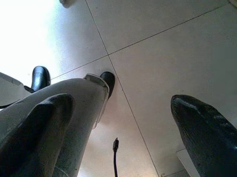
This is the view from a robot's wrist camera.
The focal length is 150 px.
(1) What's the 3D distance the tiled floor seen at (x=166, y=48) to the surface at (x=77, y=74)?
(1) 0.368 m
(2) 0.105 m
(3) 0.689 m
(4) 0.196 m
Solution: (1)
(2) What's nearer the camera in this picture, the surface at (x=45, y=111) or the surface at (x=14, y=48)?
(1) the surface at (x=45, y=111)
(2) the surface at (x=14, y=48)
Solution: (1)
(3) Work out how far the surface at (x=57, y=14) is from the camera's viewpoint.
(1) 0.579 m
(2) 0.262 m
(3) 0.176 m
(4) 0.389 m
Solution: (1)
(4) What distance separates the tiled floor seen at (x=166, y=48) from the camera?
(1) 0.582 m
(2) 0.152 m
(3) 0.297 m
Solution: (1)
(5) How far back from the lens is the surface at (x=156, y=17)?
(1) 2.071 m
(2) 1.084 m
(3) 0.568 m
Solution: (3)
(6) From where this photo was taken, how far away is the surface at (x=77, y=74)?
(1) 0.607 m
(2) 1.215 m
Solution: (1)
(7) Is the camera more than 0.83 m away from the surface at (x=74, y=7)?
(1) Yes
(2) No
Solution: (2)
